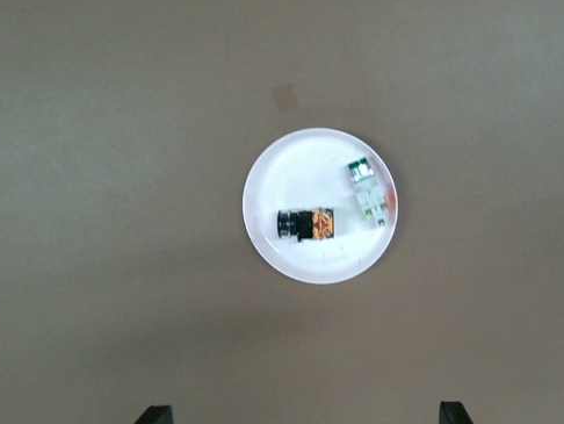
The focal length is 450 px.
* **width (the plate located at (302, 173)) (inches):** 7.4
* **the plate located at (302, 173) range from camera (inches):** 21.4
